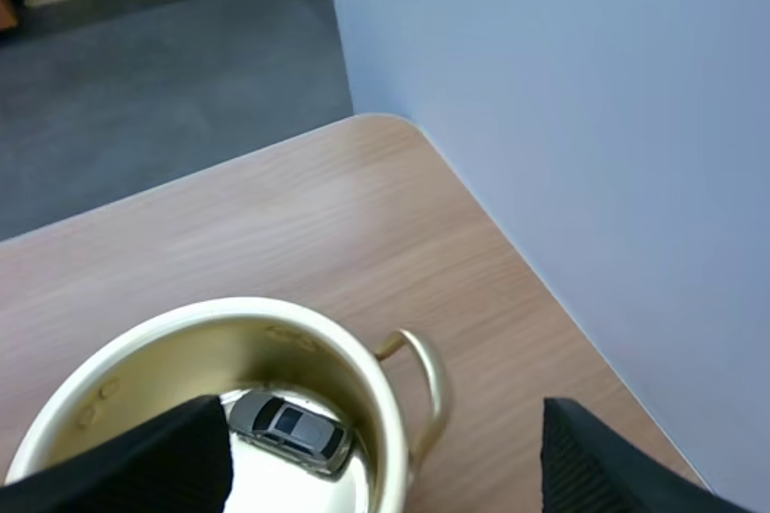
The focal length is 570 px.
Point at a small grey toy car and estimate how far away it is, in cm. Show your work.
Location: (292, 432)
Endpoints: (234, 403), (347, 457)
Apparent size = √((347 − 234)² + (457 − 403)²) = 125 px
Real size ≈ 6.8 cm
Depth = focal length × real size / apparent size = 570 × 6.8 / 125 = 31.0 cm
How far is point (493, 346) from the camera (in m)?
0.346
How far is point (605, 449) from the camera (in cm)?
8.9
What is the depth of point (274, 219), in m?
0.399
